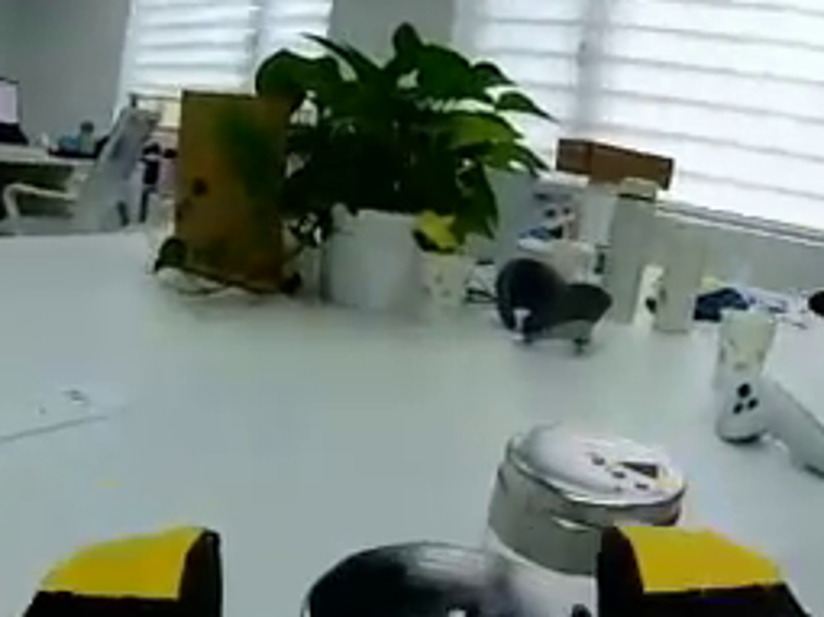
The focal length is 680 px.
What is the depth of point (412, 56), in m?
0.862
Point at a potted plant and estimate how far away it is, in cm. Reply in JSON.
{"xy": [399, 137], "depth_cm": 81.5}
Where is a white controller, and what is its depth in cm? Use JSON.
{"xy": [757, 405], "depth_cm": 52.6}
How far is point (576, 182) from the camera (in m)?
1.798
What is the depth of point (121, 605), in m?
0.077
